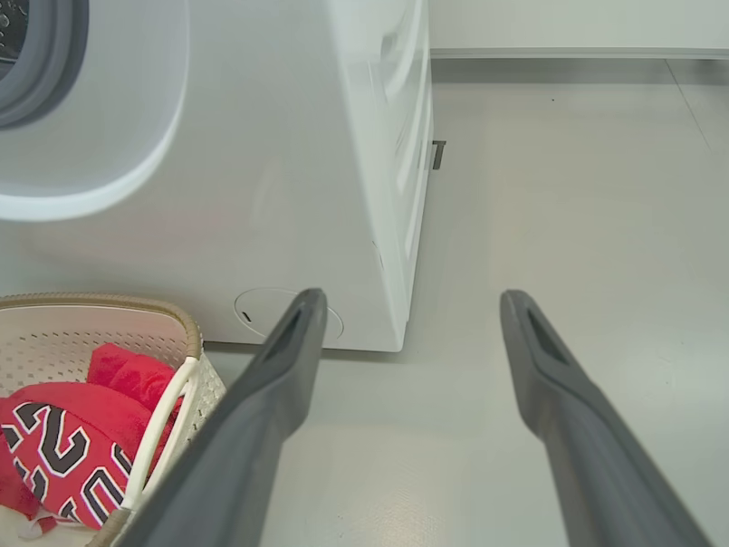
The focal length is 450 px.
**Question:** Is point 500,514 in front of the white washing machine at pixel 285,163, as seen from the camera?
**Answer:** nope

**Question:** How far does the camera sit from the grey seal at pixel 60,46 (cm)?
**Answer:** 24.1 cm

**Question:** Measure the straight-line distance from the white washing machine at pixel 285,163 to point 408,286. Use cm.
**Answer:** 23.8 cm

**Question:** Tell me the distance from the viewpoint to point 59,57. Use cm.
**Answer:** 24.7 cm

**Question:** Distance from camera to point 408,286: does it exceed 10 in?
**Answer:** yep

